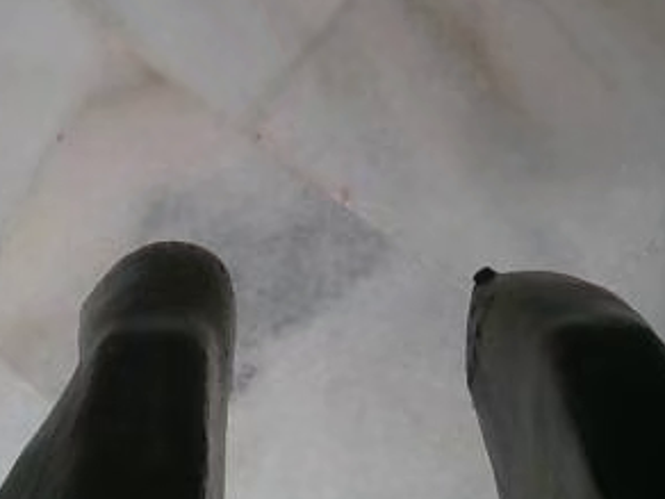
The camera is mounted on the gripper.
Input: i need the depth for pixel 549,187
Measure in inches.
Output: 26.4
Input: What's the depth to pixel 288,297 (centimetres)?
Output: 68.2
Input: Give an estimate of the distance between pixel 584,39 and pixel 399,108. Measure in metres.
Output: 0.140
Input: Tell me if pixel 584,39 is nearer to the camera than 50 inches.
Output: yes
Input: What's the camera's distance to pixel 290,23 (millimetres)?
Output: 686
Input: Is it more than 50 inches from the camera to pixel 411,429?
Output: no
